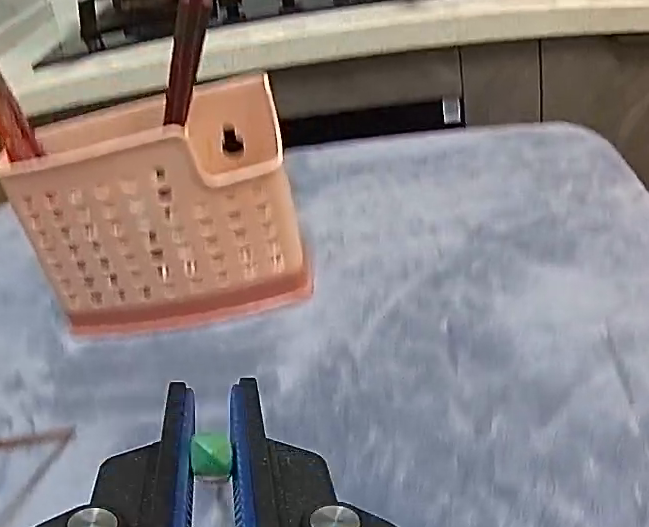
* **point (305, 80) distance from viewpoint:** 82.5 centimetres
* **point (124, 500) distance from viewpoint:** 8.4 centimetres
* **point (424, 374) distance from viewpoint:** 35.9 centimetres
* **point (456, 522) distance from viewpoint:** 27.6 centimetres
